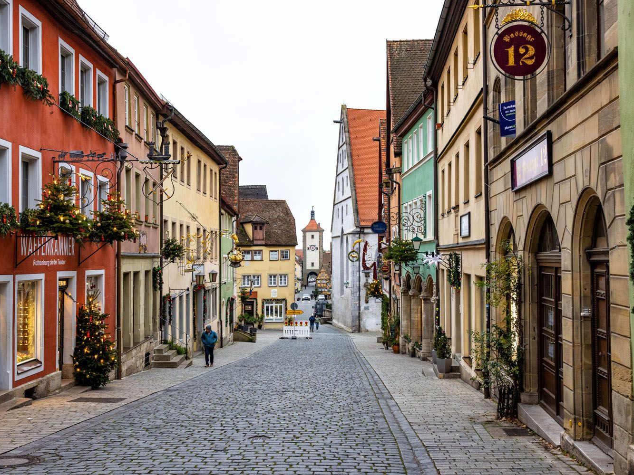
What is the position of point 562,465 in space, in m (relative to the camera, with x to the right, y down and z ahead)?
(2.74, 2.55, 8.51)

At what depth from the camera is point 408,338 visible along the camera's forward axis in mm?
30497

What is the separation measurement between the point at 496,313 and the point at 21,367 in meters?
8.95

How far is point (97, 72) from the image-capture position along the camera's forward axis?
1826cm

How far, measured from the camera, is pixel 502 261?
12.5 meters

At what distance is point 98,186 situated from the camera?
1848 centimetres

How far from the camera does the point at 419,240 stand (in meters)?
26.8

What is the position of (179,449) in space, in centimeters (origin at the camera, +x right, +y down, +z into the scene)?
(-172, 265, 948)

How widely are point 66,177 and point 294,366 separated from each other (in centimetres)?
1240

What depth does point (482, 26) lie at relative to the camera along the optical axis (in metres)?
14.9

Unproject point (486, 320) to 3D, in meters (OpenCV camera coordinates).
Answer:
(3.39, 1.66, 15.18)

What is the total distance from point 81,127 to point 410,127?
55.4 feet

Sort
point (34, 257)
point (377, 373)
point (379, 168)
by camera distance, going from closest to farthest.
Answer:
point (34, 257), point (377, 373), point (379, 168)

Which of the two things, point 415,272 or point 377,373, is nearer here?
point 377,373

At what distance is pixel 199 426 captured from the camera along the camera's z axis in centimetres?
1148

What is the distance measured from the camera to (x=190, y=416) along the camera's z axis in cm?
1264

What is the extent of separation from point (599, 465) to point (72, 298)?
12.0m

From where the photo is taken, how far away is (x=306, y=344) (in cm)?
4031

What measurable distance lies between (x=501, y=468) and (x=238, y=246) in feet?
182

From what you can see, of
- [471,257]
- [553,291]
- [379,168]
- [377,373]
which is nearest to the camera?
[553,291]

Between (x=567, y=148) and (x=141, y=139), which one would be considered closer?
(x=567, y=148)

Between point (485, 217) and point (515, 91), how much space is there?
2.96m

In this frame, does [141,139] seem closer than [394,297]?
Yes
